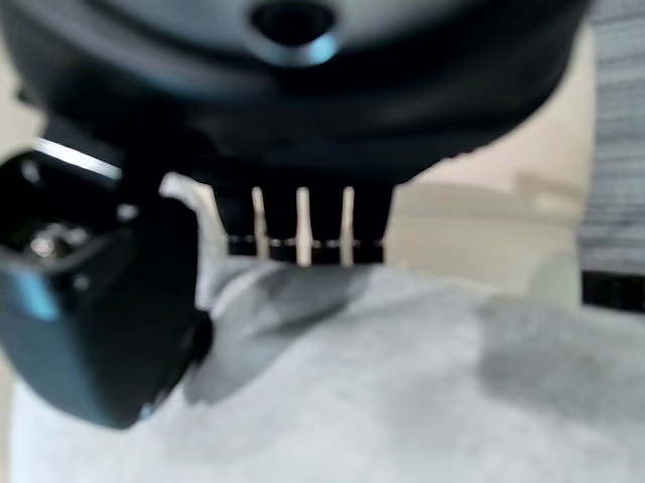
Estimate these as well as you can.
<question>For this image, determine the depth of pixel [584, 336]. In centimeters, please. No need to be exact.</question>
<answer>approximately 11 cm</answer>
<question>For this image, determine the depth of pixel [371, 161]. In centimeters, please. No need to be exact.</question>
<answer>approximately 7 cm</answer>
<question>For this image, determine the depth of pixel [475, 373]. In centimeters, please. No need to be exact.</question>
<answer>approximately 10 cm</answer>
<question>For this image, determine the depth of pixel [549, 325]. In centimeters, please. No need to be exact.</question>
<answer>approximately 11 cm</answer>
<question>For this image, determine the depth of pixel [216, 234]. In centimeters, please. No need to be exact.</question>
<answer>approximately 17 cm</answer>
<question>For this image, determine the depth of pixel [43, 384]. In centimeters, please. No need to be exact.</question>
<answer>approximately 8 cm</answer>
